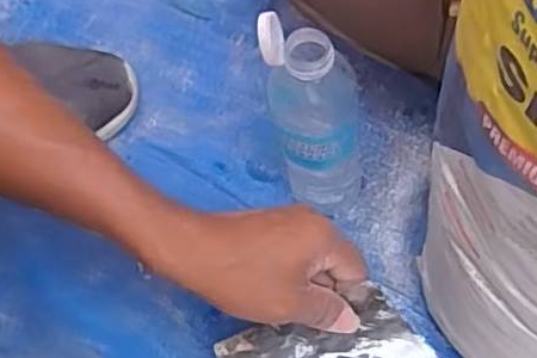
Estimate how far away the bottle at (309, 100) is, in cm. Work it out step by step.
Opposite edges: (301, 27), (331, 215)
True size ≈ 14.0 cm
Size in pixels = √((331 - 301)² + (215 - 27)²) = 190 px
Focal length ≈ 700 px
Distance from the camera = focal length × true size / size in pixels = 700 × 14.0 / 190 = 51.6 cm
